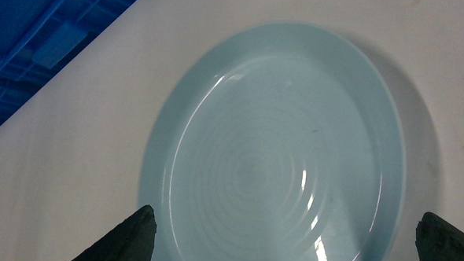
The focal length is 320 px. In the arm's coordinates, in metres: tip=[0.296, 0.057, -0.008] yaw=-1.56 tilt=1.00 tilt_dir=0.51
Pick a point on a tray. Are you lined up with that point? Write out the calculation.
Tray: at (275, 163)
Going straight down, the gripper lands at: (356, 227)
Gap right in the image ≈ -0.046 m
Gap up in the image ≈ 0.038 m
Image right, in the arm's axes = (cos(yaw), sin(yaw)) = (cos(-1.56), sin(-1.56)) = (0.011, -1.000)
Image up, in the arm's axes = (-sin(yaw), cos(yaw)) = (1.000, 0.011)
Move = gap right × image right + gap up × image up = -0.046 × (0.011, -1.000) + 0.038 × (1.000, 0.011) = (0.037, 0.046) m
Target = tip + move = (0.296, 0.057) + (0.037, 0.046) = (0.333, 0.103) m
Length of the move = √(0.037² + 0.046²) = 0.059 m
Lined up (within 0.02 m)? 0.059 ≥ 0.02, so no
